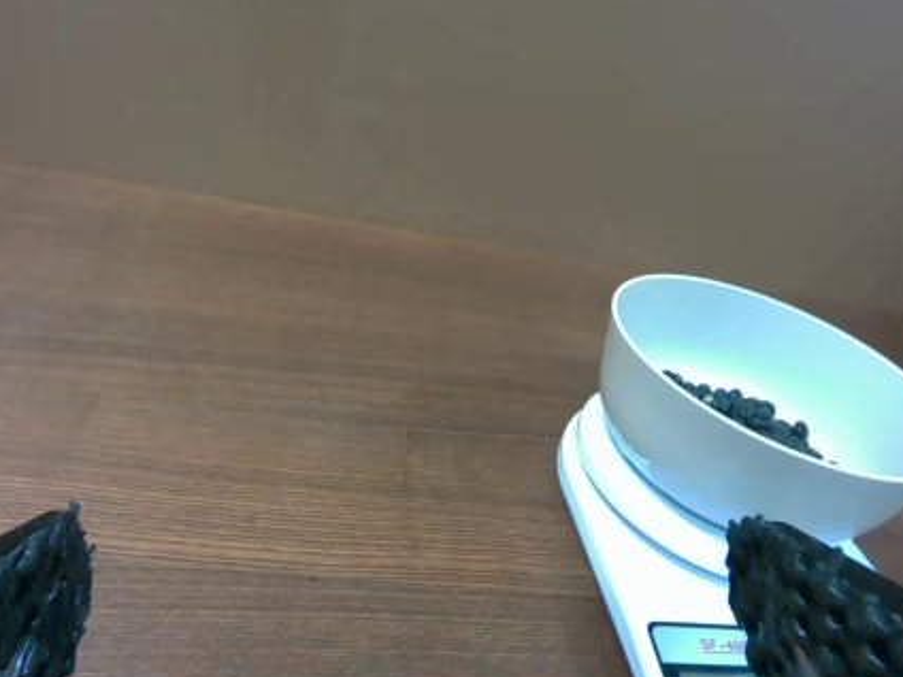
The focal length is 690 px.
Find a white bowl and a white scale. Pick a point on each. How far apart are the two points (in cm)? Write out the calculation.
White bowl: pixel (701, 328), depth ≈ 41.0 cm
White scale: pixel (652, 543), depth ≈ 31.7 cm
Offset across the image ≈ 11.3 cm
Depth offset = 41.0 - 31.7 = 9.3 cm
Distance = √(offset across the image² + depth offset²) = √(11.3² + 9.3²) = 14.6 cm
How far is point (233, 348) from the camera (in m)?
0.42
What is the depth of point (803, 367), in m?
0.40
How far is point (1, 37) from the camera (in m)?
0.52
